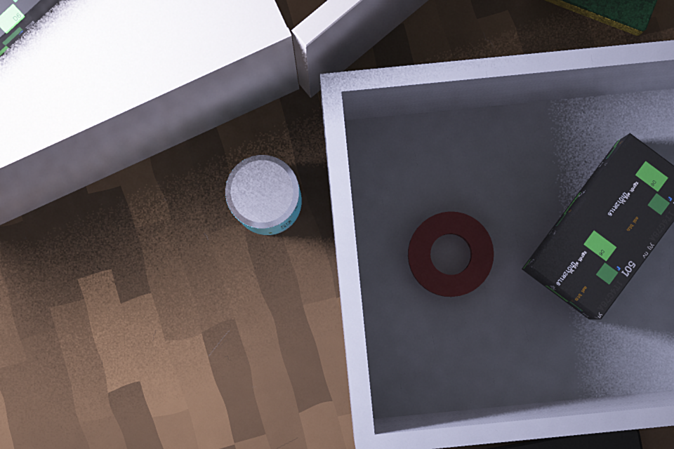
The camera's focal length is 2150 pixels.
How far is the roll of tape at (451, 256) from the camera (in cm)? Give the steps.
Real span ≈ 6.5 cm
Endpoints: (451, 211), (451, 296)
Span in the image = 296 - 211 = 85 px
Distance = focal length · real span / span in the image = 2150 · 6.5 / 85 = 164.4 cm
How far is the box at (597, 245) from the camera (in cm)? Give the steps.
Real span ≈ 13.2 cm
Endpoints: (559, 297), (663, 157)
Span in the image = √((663 - 559)² + (297 - 157)²) = 174 px
Distance = focal length · real span / span in the image = 2150 · 13.2 / 174 = 163.1 cm
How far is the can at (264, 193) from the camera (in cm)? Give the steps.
Real span ≈ 5.2 cm
Endpoints: (238, 220), (290, 168)
Span in the image = √((290 - 238)² + (220 - 168)²) = 74 px
Distance = focal length · real span / span in the image = 2150 · 5.2 / 74 = 151.1 cm
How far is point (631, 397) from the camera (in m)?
1.617
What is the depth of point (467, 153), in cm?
167.7
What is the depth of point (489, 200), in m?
1.676
